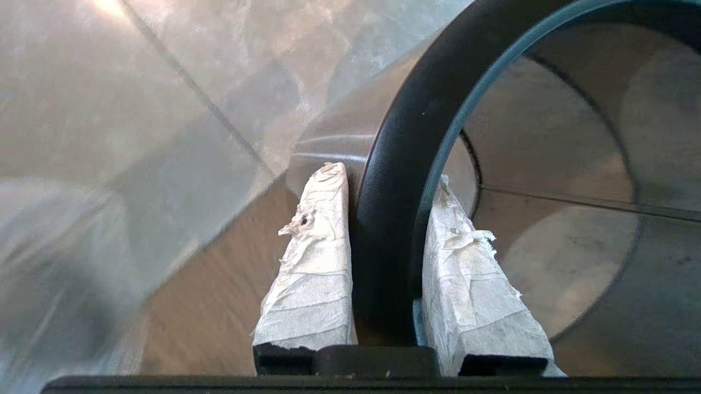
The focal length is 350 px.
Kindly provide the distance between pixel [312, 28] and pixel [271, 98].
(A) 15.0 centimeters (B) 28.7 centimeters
A
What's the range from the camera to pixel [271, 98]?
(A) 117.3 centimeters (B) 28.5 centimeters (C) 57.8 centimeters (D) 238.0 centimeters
C
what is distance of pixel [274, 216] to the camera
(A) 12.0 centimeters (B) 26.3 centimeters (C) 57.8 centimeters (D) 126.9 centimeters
C
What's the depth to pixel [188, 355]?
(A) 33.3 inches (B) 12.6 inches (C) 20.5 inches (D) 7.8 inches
C
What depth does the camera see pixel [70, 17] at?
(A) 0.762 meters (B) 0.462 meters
B
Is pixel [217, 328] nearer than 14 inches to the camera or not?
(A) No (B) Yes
A
